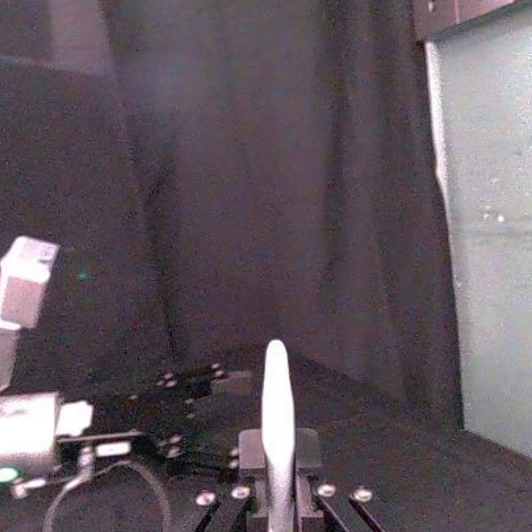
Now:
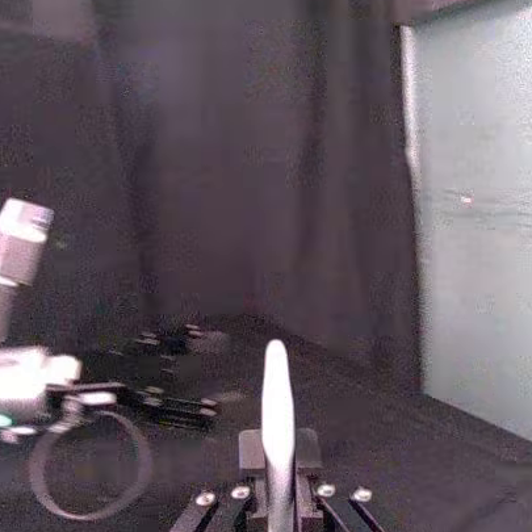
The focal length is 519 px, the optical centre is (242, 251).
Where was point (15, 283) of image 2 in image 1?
[17, 326]
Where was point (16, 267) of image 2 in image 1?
[19, 309]
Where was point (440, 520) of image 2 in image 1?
out of view
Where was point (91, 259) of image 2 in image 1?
[110, 291]
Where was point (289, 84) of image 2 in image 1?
[309, 106]
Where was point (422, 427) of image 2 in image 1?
[467, 471]
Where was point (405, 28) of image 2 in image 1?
[428, 44]
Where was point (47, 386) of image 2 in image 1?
[57, 438]
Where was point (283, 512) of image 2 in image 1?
moved
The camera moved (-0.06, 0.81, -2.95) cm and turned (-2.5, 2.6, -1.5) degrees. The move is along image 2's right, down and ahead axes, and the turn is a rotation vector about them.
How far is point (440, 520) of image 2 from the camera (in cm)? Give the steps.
Same point in image 1: out of view, so can't triangulate
Depth by eye ≈ 39.0 cm
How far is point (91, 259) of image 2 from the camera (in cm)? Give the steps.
Same point in image 1: (110, 291)
Lens distortion: small
With the camera's turn undone = (110, 291) rotated by (2.5, -2.6, 1.5) degrees = (84, 265)
Shift in x = 84 − 91 = -7 px, too small to triangulate
Depth by eye ≈ 81.2 cm
